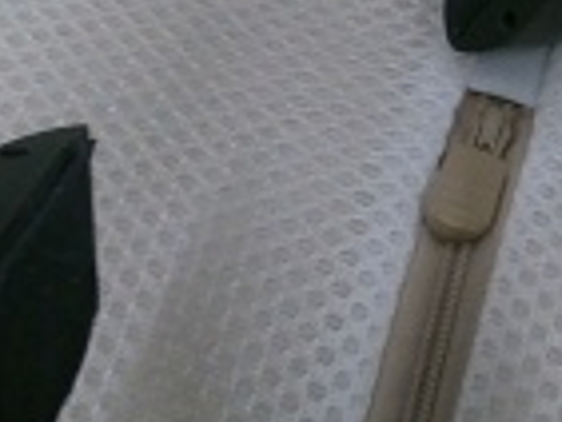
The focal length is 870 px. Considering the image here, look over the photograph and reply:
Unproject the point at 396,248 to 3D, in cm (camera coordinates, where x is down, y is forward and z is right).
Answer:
(0.6, 13.6, 1.8)

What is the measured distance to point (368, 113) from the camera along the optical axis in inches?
5.67

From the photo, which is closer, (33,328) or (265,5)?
(33,328)

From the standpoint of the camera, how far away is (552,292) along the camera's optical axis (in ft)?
0.446

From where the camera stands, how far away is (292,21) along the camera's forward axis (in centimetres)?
15.0

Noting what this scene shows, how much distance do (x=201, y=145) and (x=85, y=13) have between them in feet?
0.105

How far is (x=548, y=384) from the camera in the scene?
0.429 ft

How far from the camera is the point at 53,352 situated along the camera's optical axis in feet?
0.268

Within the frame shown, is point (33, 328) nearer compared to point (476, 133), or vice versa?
point (33, 328)

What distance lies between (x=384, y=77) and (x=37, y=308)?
0.085 m

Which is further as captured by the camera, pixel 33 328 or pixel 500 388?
pixel 500 388

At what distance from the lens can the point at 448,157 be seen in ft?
0.465

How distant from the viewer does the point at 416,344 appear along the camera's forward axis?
5.15 inches

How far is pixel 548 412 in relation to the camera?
0.129 m

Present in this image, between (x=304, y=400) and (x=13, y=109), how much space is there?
6.6 cm

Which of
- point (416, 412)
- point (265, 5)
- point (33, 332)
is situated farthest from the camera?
point (265, 5)

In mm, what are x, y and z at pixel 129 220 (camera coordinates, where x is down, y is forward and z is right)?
(1, 135, -23)

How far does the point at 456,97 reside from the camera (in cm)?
14.5

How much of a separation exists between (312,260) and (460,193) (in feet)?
0.087

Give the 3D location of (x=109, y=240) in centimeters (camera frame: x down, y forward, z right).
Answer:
(0.5, 13.3, -2.6)

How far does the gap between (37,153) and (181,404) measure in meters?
0.051

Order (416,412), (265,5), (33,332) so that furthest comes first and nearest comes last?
(265,5), (416,412), (33,332)

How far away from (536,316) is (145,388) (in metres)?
0.060
